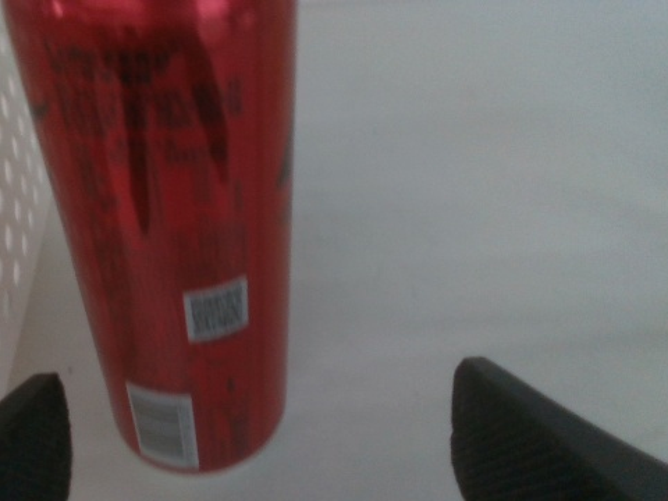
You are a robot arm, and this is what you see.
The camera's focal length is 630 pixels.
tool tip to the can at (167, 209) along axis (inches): 0.9
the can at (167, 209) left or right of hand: left
